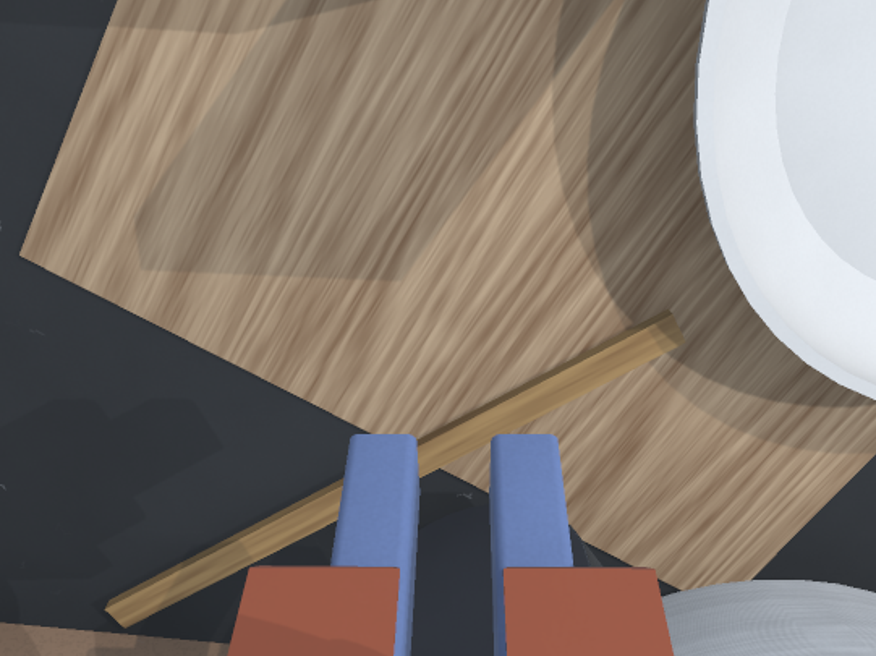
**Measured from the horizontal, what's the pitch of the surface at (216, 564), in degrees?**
1°.

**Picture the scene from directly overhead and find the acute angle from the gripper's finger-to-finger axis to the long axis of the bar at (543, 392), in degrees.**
30°.

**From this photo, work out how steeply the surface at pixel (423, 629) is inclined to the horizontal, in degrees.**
90°.

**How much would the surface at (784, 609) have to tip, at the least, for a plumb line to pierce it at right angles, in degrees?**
77°.

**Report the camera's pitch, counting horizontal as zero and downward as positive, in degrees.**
68°.

